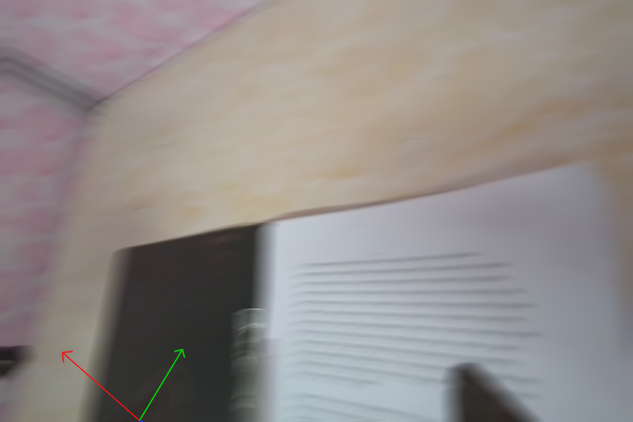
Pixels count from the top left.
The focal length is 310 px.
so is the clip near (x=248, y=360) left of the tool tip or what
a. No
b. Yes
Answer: b
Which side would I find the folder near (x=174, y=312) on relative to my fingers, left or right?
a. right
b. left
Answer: b
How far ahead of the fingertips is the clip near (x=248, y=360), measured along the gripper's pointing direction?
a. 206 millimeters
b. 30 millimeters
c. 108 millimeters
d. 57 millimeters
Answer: c
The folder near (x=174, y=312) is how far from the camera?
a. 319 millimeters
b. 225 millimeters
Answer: a
